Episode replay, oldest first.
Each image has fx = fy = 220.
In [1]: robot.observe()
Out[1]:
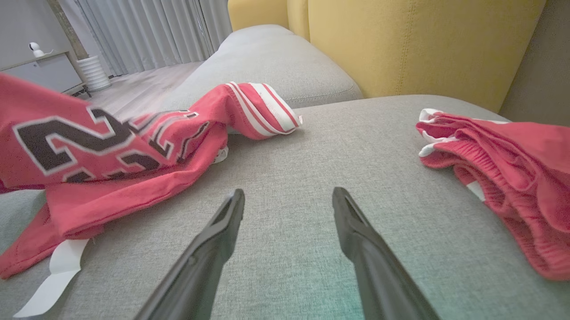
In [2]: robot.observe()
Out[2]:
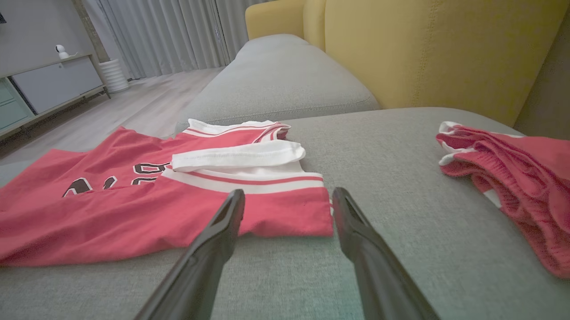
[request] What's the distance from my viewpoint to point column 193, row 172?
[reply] 21.1cm.
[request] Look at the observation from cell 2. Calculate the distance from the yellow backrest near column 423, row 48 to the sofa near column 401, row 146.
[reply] That's roughly 32.8cm.
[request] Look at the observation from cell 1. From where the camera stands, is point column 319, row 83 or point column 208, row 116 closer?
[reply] Point column 208, row 116 is closest.
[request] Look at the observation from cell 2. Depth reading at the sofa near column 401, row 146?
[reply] Maybe 26.4cm.
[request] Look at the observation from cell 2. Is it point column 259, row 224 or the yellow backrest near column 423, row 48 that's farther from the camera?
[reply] It would be the yellow backrest near column 423, row 48.
